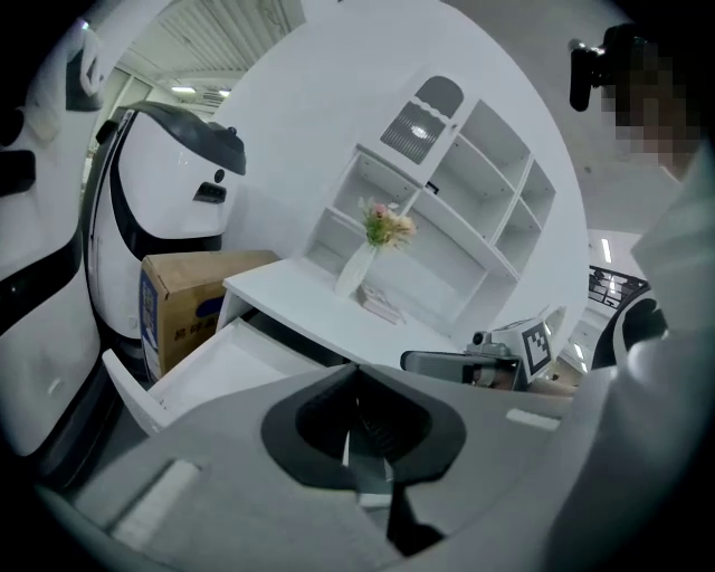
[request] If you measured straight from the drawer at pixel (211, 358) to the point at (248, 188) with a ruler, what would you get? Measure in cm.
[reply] 95.4
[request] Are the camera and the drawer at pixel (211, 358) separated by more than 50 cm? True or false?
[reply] False.
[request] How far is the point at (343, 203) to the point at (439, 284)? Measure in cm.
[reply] 71.9
